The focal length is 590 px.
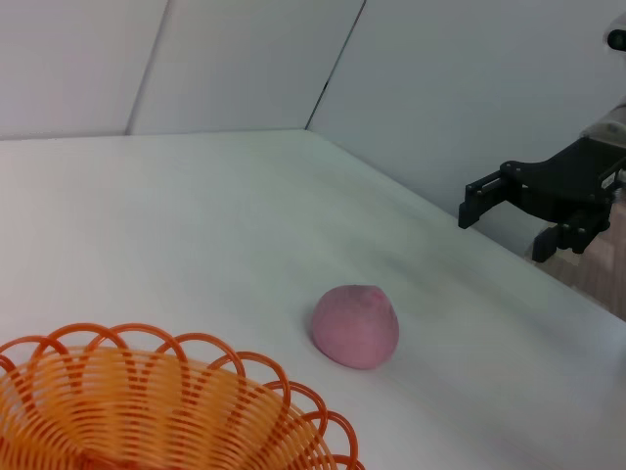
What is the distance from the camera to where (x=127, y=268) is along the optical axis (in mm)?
395

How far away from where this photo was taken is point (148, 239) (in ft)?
1.43

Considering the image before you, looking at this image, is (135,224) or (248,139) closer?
(135,224)

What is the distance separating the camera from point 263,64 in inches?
27.08

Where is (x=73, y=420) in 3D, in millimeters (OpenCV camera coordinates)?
(-103, 82, 268)

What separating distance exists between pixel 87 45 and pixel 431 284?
37.5cm

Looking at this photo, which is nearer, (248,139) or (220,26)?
(220,26)

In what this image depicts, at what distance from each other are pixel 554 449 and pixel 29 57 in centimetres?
47.5

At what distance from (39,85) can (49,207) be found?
111mm

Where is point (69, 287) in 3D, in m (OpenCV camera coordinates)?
(-0.140, 0.029, 0.355)

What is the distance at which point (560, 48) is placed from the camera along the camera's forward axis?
707 mm

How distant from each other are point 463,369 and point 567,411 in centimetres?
9.6

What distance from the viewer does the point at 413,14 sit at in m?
0.78

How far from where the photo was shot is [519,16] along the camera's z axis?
0.72m

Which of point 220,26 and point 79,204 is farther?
point 220,26

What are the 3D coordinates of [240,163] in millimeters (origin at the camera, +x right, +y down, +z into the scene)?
(-72, -82, 652)

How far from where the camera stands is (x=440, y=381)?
1.448 feet

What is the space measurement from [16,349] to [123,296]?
0.261 ft

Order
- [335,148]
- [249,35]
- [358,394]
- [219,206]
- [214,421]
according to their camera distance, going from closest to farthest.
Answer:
[214,421] < [358,394] < [219,206] < [249,35] < [335,148]

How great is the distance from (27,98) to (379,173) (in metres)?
0.50

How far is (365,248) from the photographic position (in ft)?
1.96

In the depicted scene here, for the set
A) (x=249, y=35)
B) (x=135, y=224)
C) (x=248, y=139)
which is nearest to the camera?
(x=135, y=224)

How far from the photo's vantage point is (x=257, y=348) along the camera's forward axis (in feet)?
1.25
